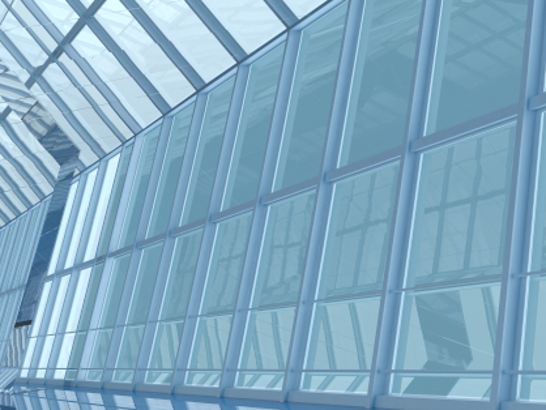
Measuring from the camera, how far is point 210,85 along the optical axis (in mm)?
17902

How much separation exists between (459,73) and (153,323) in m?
25.5

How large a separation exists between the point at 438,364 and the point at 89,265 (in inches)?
669

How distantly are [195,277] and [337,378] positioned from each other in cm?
1779

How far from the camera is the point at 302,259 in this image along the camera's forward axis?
109 ft

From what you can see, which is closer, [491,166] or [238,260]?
[238,260]

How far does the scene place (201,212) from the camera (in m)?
34.3

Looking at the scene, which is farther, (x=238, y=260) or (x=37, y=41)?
(x=238, y=260)

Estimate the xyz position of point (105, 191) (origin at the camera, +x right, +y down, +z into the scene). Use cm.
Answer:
(-327, -32, 2232)

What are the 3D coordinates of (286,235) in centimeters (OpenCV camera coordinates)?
(41, 81, 3336)

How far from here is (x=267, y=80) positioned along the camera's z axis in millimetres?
37083

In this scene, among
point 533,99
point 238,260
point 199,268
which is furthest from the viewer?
point 238,260

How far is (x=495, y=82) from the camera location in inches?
1644

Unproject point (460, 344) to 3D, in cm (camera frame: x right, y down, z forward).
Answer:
(600, 427, 3712)

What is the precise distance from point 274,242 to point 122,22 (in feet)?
71.3

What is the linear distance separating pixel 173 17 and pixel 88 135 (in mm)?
8410

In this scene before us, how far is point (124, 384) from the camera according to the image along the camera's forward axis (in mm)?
18191

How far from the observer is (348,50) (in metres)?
12.8

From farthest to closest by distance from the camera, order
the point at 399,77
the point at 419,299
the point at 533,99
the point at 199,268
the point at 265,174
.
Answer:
the point at 399,77 → the point at 419,299 → the point at 199,268 → the point at 265,174 → the point at 533,99

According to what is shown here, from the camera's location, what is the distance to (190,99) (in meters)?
18.9

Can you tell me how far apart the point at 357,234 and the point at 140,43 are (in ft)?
73.4

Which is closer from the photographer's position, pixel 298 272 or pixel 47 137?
pixel 47 137

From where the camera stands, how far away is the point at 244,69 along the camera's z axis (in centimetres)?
1662
